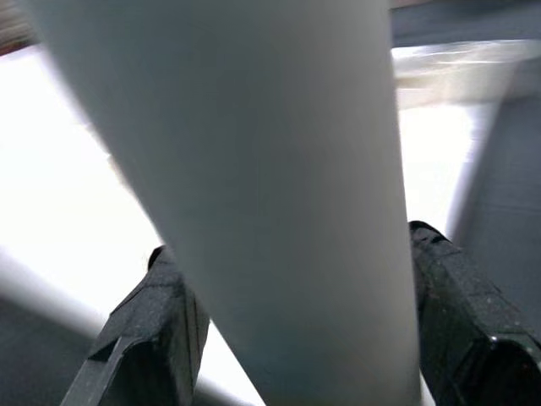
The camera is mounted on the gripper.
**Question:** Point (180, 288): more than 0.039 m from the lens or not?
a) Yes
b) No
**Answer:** a)

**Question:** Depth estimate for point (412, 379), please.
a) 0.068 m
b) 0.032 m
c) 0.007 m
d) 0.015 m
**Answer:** a)

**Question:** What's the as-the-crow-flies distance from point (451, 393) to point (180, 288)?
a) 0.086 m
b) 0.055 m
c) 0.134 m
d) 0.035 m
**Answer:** b)

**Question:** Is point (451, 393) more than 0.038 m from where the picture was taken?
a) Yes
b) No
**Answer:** a)

